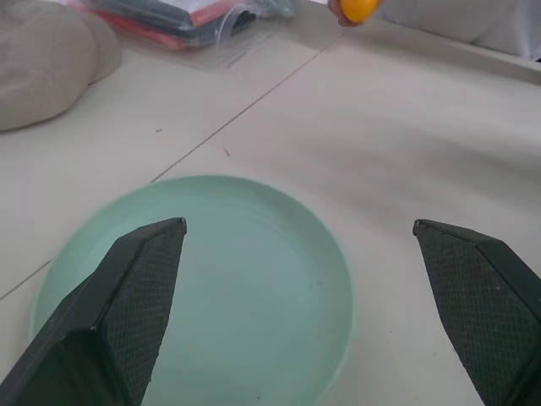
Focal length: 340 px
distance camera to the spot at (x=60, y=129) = 13.6 in
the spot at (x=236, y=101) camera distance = 16.0 in
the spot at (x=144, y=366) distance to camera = 2.8 in
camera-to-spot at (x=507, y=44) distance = 20.9 in
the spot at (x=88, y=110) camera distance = 14.6 in
